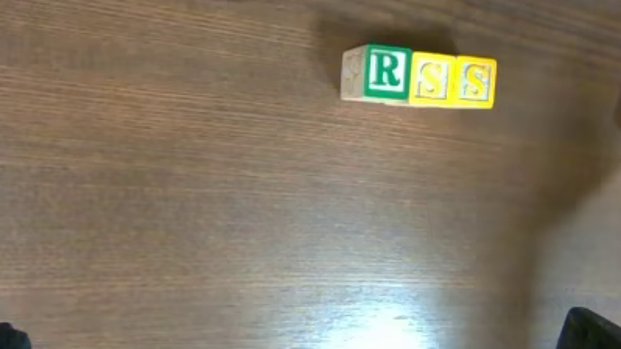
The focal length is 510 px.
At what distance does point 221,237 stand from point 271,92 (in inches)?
3.58

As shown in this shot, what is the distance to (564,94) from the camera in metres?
0.382

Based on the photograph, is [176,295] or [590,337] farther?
[176,295]

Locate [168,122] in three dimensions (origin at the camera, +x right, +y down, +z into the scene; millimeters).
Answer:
(-80, -29, 280)

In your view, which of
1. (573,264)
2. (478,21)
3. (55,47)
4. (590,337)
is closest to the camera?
(590,337)

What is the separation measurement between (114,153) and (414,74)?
0.580 ft

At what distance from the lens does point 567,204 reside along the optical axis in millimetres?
394

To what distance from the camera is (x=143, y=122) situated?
0.275 meters

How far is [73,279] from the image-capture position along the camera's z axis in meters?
0.270

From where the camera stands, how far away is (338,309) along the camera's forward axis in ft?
1.091

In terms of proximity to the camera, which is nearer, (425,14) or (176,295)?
(176,295)

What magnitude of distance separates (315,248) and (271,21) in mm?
141

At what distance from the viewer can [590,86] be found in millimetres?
391

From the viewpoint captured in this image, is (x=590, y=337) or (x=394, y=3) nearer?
(x=590, y=337)

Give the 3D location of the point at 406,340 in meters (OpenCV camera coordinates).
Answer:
(0.066, 0.115, 0.355)

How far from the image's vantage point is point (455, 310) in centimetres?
36.7

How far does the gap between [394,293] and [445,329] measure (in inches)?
2.06

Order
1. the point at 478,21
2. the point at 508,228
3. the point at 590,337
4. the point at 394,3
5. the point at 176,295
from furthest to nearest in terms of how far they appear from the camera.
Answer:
the point at 508,228 > the point at 478,21 > the point at 394,3 > the point at 176,295 > the point at 590,337

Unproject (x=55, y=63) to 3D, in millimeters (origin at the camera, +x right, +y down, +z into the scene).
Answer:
(-134, -58, 255)

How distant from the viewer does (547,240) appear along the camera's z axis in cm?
39.1

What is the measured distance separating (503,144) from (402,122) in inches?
3.30

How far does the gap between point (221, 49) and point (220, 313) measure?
0.157 m

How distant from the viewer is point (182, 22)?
0.908ft
